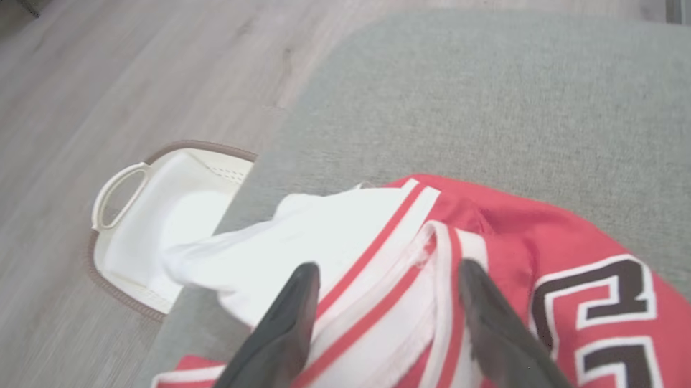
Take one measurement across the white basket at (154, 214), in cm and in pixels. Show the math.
Actual span ≈ 22.2 cm
Opposite edges: (114, 286), (193, 148)
Span in the image = √((193 - 114)² + (286 - 148)²) = 159 px
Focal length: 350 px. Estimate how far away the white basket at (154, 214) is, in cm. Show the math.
Depth = focal length × actual span / span in the image = 350 × 22.2 / 159 = 48.9 cm
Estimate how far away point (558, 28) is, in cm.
21.7
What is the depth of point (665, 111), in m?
0.172
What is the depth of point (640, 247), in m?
0.144
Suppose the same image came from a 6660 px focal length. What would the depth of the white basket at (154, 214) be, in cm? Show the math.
Depth = focal length × actual span / span in the image = 6660 × 22.2 / 159 = 929.9 cm
